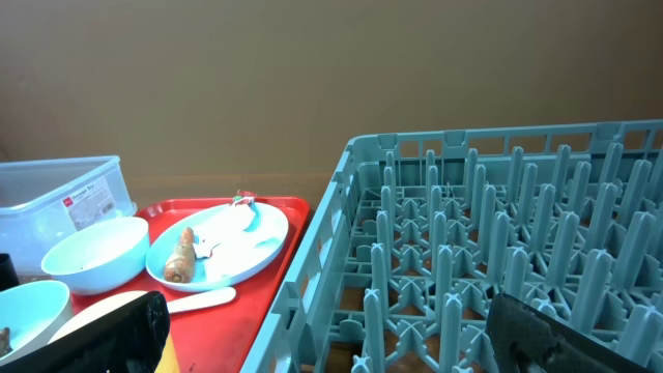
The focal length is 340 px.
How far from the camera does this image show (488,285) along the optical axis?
12.79 inches

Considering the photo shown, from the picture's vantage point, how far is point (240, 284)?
38.6 centimetres

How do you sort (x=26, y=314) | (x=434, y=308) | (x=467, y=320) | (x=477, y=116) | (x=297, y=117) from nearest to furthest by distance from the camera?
1. (x=467, y=320)
2. (x=434, y=308)
3. (x=26, y=314)
4. (x=477, y=116)
5. (x=297, y=117)

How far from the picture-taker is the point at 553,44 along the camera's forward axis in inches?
18.96

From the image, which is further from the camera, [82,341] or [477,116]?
[477,116]

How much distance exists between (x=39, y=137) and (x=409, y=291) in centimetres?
90.9

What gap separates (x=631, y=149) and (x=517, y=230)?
206mm

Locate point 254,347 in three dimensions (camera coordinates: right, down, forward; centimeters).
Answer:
(-4.2, 9.2, 19.0)

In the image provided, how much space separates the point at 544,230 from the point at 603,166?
16.2 cm

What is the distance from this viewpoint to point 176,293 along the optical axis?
1.255 ft

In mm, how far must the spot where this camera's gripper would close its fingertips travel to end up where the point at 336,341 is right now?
227

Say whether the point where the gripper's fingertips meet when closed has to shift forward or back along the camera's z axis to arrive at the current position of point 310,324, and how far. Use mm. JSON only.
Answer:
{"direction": "forward", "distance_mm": 161}

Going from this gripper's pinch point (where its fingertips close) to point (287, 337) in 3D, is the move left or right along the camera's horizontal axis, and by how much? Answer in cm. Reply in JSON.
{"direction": "left", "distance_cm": 2.6}

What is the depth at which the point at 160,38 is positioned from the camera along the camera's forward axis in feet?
2.00

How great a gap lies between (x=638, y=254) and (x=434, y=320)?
7.04 inches

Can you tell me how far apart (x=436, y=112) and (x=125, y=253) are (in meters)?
0.49

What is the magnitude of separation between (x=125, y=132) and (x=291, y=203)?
447mm

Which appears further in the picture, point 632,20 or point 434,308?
point 632,20

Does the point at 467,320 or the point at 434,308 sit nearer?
the point at 467,320

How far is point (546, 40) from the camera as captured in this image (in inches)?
18.98

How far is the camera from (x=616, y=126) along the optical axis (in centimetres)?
43.2

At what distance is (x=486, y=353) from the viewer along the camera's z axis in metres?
0.26

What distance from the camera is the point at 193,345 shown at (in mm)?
317

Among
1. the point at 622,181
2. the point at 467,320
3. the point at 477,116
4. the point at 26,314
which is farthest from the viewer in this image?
the point at 477,116

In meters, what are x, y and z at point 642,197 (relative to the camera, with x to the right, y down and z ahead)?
(0.343, 0.013, 0.362)

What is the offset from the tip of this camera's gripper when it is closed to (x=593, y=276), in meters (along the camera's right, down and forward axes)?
(0.193, 0.031, 0.147)

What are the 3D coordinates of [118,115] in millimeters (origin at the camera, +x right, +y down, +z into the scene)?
(-443, -149, 705)
